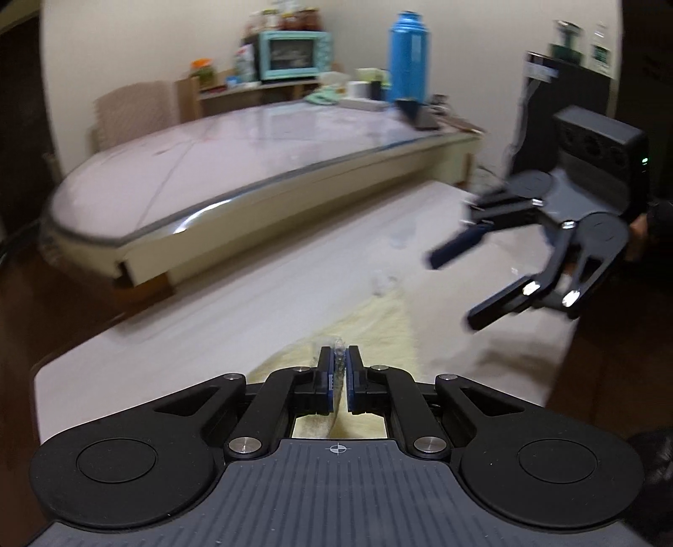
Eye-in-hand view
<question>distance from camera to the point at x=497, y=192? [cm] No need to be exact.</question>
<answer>24 cm</answer>
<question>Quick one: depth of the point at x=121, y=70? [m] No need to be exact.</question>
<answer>1.02 m</answer>
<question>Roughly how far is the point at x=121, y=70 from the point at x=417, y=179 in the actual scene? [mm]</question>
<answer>1535 mm</answer>
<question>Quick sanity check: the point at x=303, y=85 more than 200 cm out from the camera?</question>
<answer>No</answer>
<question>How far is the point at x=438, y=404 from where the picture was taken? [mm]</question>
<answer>90 mm</answer>
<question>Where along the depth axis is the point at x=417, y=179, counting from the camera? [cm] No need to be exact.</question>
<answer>64 cm</answer>
